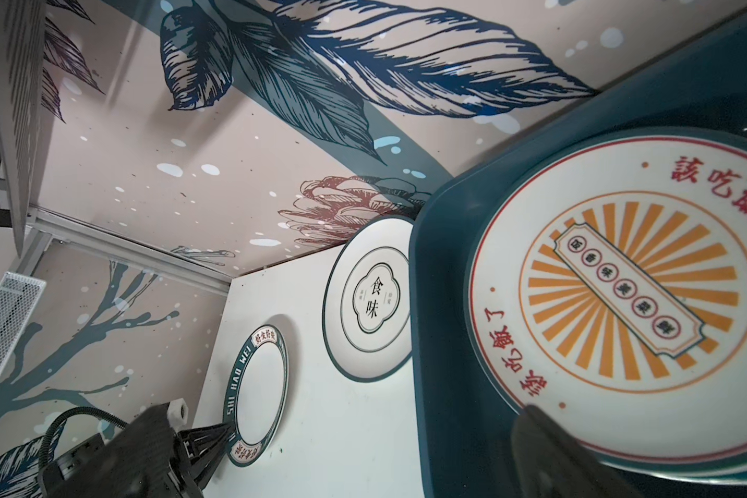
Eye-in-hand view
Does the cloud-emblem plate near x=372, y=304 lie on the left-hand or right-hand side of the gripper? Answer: right
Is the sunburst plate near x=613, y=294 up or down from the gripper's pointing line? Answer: down
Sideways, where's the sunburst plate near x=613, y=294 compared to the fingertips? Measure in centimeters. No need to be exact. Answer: right by 16
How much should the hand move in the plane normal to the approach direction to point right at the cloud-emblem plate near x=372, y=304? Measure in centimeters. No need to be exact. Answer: right by 4, down by 18
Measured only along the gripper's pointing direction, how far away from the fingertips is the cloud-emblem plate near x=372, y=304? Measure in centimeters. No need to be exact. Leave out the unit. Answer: 27
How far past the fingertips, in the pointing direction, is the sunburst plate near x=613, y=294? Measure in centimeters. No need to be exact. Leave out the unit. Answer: 10
